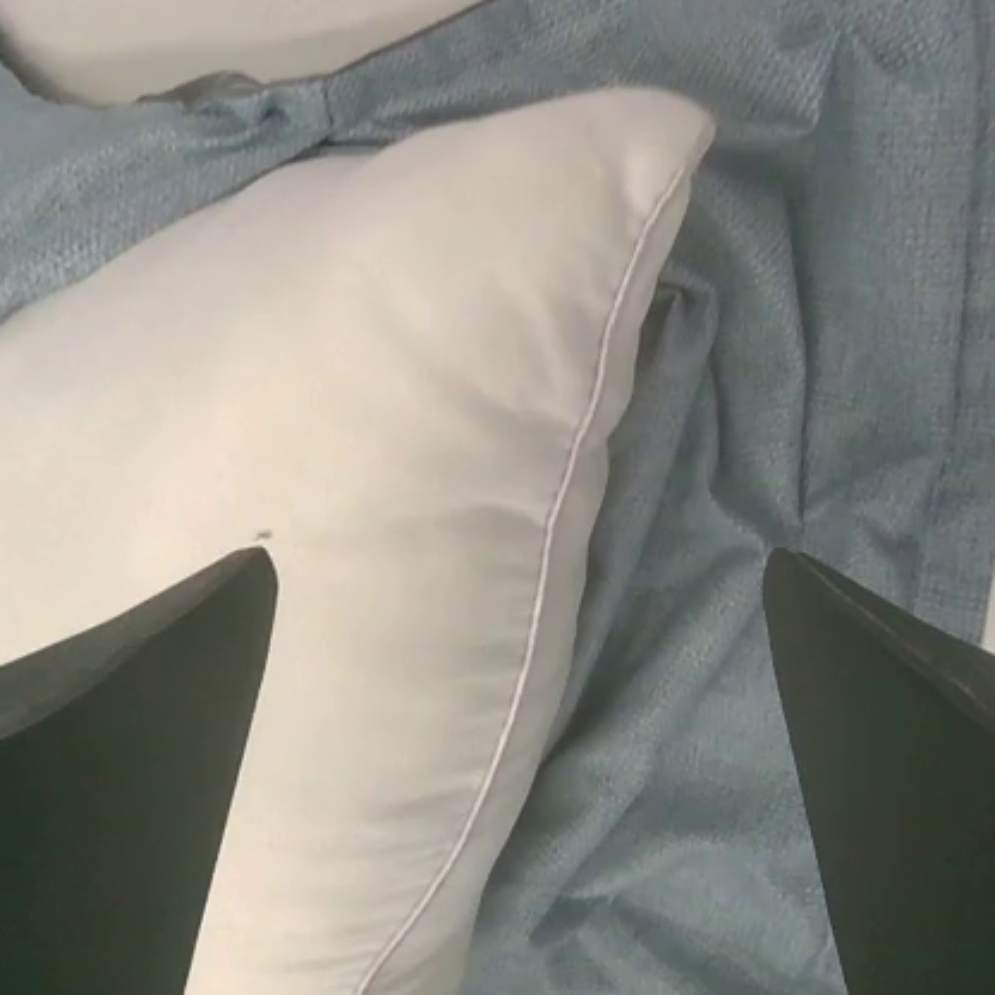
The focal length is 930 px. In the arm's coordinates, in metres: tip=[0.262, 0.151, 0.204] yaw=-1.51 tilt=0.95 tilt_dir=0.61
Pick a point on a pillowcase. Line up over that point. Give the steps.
Pillowcase: at (828, 309)
Spot straight below the gripper: (873, 459)
Error right in the image ≈ -0.013 m
Error up in the image ≈ 0.049 m
Image right, in the arm's axes = (cos(yaw), sin(yaw)) = (cos(-1.51), sin(-1.51)) = (0.061, -0.998)
Image up, in the arm's axes = (-sin(yaw), cos(yaw)) = (0.998, 0.061)
Move = error right × image right + error up × image up = -0.013 × (0.061, -0.998) + 0.049 × (0.998, 0.061) = (0.048, 0.016) m
Goal = tip + move = (0.262, 0.151) + (0.048, 0.016) = (0.310, 0.167) m
Distance to move = √(0.048² + 0.016²) = 0.051 m
Already lined up (within 0.02 m)? 0.051 ≥ 0.02, so no
